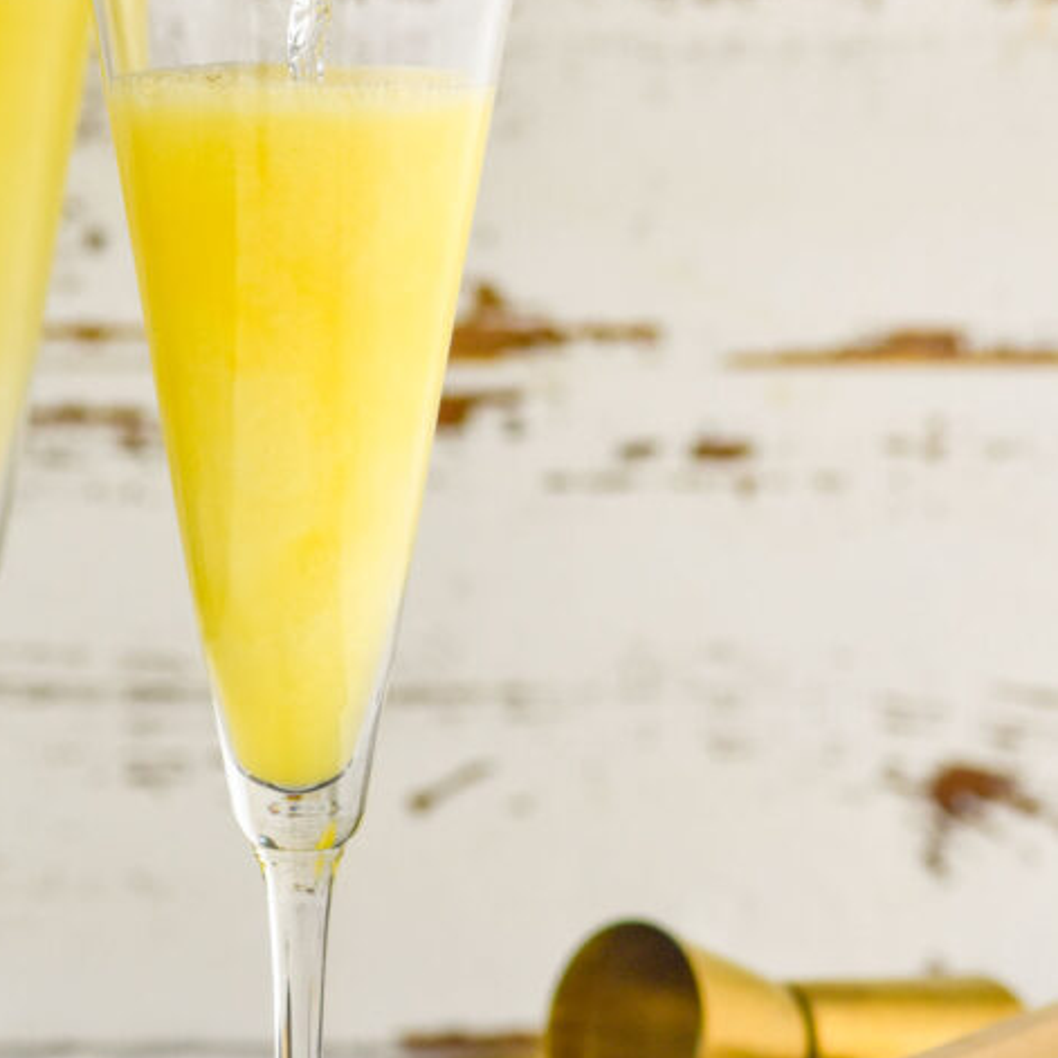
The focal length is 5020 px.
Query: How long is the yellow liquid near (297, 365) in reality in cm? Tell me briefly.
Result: 9.8 centimeters or so.
